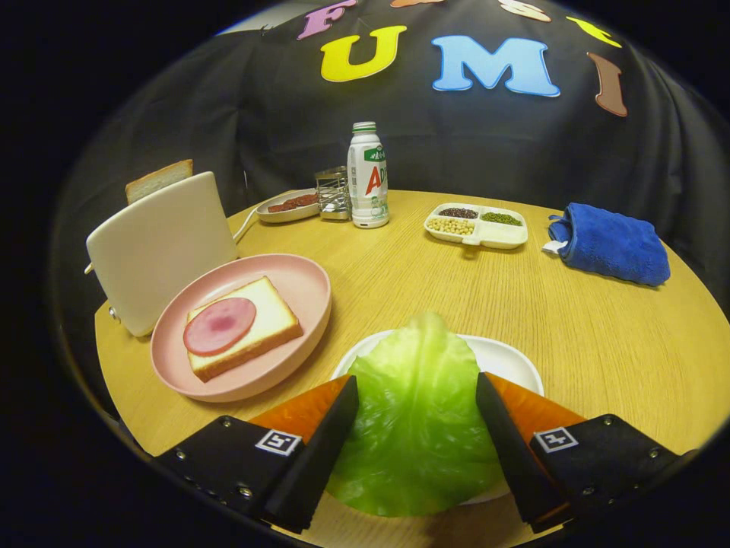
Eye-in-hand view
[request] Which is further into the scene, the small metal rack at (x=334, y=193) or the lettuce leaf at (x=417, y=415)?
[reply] Between the lettuce leaf at (x=417, y=415) and the small metal rack at (x=334, y=193), the one that lies farther from the camera is the small metal rack.
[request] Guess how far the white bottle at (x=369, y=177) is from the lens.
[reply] The white bottle at (x=369, y=177) lies at roughly 36.2 cm from the camera.
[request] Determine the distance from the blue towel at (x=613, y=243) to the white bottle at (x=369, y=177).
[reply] A string stretched from the blue towel at (x=613, y=243) to the white bottle at (x=369, y=177) would measure 38.7 cm.
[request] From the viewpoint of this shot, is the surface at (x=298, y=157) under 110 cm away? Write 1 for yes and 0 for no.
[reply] 1
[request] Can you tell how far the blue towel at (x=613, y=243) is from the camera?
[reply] The camera sees the blue towel at (x=613, y=243) at a depth of 19.8 cm.
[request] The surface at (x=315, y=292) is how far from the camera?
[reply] From the viewpoint of this photo, the surface at (x=315, y=292) is 24.6 cm away.
